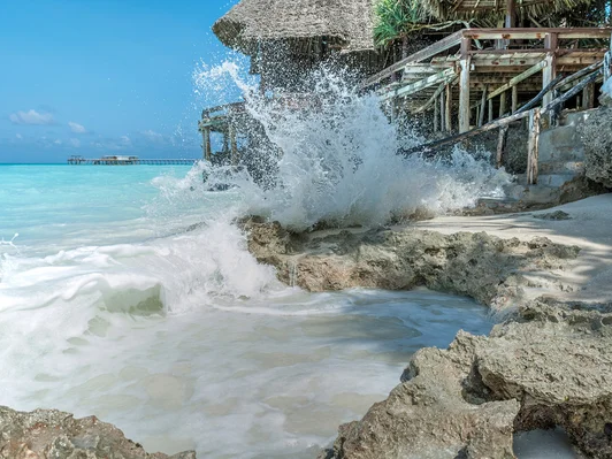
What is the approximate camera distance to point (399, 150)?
310 inches

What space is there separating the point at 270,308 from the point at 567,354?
2651 mm

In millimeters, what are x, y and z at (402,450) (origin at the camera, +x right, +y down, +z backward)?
(287, 659, -1415)

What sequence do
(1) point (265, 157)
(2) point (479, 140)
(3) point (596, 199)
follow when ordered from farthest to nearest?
(1) point (265, 157) > (2) point (479, 140) > (3) point (596, 199)

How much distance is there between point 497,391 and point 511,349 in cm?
18

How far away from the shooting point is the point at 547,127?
6994 mm

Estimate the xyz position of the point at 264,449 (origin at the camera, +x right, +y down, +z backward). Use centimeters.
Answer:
(-18, 94, -203)

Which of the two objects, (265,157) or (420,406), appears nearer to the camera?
(420,406)

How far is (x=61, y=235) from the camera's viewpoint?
893cm

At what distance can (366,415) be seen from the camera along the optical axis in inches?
61.7

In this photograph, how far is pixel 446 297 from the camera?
4176mm

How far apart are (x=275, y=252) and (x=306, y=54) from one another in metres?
16.2

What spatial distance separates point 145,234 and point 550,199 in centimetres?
632

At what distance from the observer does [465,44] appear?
11.1m

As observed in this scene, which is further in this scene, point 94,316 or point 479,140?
point 479,140

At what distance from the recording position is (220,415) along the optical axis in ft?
7.67

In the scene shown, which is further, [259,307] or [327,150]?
[327,150]

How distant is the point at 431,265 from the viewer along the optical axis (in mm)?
4345

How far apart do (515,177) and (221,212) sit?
4.62m

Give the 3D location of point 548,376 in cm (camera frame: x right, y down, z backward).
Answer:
(80, 49, -156)

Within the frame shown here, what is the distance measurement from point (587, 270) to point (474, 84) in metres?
12.2

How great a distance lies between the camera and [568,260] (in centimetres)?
366

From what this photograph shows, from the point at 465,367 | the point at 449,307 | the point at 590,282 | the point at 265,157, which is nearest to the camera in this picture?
the point at 465,367
